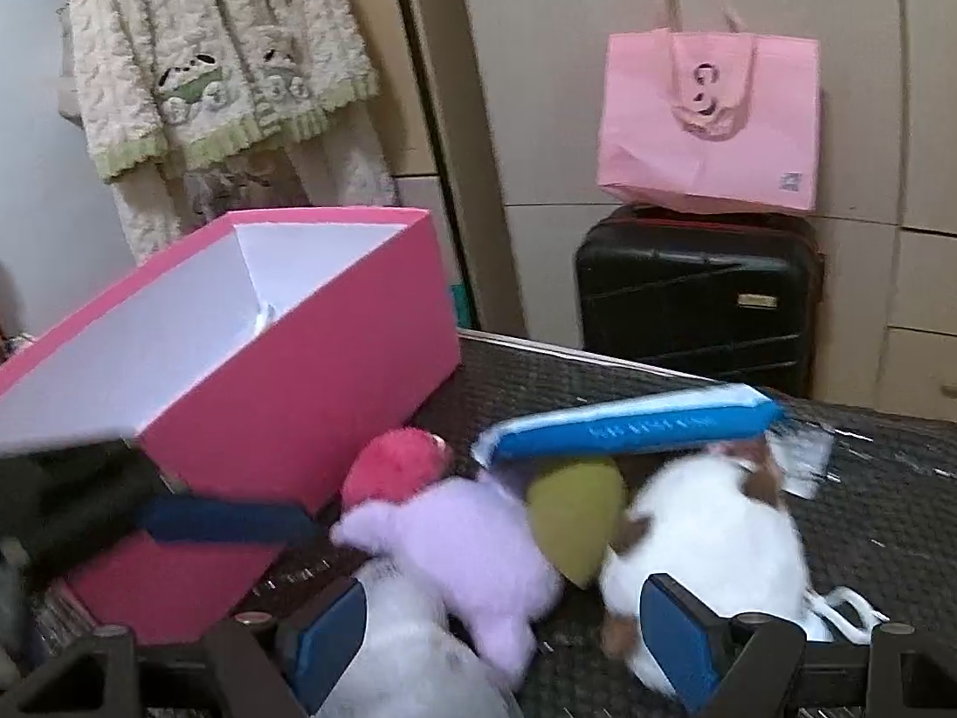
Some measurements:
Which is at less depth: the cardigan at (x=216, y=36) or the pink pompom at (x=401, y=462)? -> The pink pompom, it seems.
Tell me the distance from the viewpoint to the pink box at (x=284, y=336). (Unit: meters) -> Around 0.300 m.
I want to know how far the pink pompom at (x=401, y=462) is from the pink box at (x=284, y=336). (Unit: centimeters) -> That's roughly 8.3 cm.
